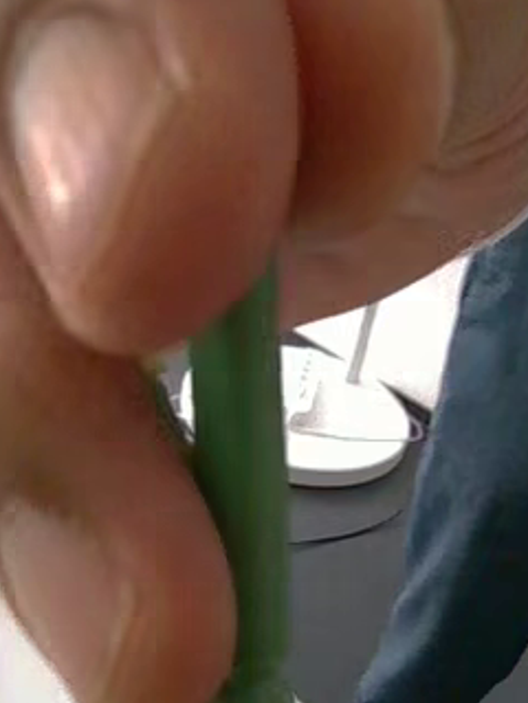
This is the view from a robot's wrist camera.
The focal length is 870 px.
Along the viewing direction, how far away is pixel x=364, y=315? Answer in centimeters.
~212.6 centimeters

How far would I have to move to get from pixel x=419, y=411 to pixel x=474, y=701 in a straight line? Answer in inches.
~55.9 inches

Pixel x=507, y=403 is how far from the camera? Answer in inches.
~24.5 inches

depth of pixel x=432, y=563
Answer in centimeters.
~73.5 centimeters

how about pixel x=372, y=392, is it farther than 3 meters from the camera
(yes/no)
No

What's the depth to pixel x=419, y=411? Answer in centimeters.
~221.7 centimeters

